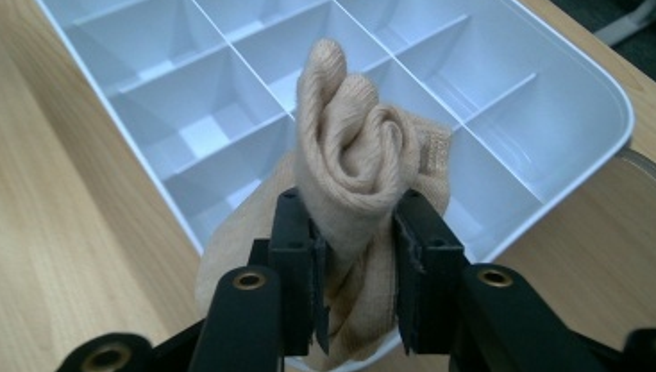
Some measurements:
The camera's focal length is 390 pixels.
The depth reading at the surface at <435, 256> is 72 mm.
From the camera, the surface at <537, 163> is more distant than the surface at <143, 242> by 49 mm.
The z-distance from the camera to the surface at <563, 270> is 254 mm.
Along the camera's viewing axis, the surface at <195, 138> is 265 mm out.
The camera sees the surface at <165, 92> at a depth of 230 mm.
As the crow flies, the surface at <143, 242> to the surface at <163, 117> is 80 mm.
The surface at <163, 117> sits 245 mm from the camera.
